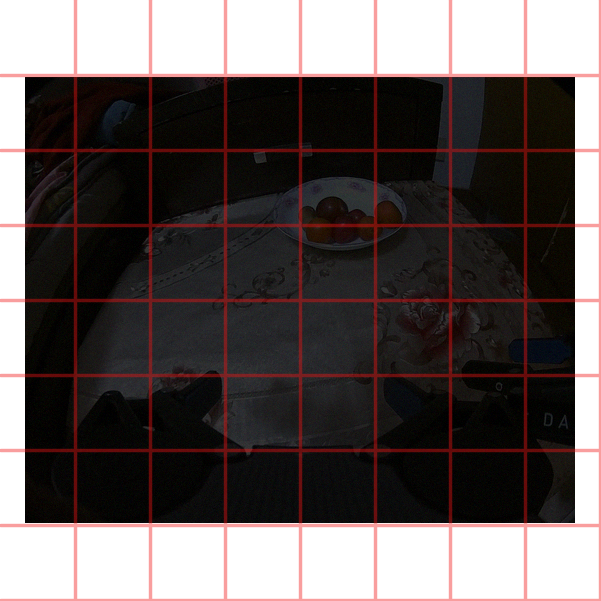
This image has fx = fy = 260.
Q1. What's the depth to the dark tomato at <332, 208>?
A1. 12.0 in

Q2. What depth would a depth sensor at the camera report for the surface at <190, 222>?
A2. 15.3 in

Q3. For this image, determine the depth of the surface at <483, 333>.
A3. 8.5 in

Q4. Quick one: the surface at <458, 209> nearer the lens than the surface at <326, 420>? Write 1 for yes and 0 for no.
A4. 0

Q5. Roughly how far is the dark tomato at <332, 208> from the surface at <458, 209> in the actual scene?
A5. 9.3 in

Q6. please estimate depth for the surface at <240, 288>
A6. 11.5 in

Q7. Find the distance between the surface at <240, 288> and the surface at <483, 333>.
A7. 10.9 in

